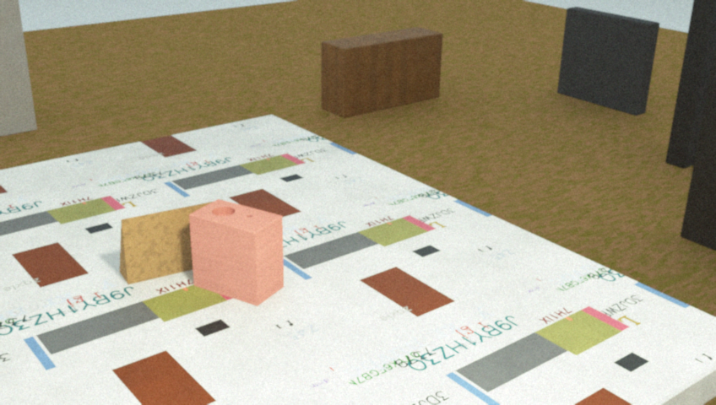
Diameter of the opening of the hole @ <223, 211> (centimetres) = 1.8
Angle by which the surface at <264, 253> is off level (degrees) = 90
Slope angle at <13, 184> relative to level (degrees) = 0
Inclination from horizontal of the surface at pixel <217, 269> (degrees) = 90
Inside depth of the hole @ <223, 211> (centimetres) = 0.6
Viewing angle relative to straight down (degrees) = 67
